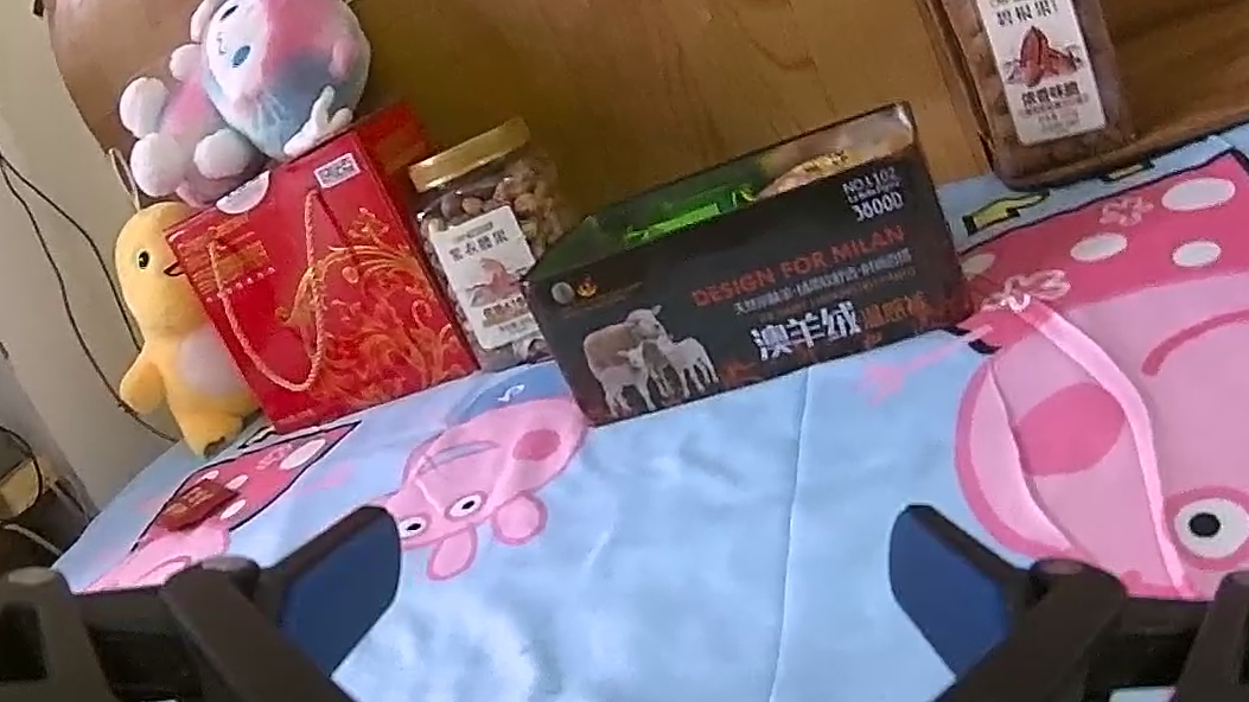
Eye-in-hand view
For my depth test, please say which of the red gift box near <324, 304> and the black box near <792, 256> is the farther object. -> Farther: the red gift box
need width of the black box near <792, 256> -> roughly 7.7in
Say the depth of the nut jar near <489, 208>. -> Close to 22.5in.
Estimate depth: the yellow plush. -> Somewhere near 27.1in.
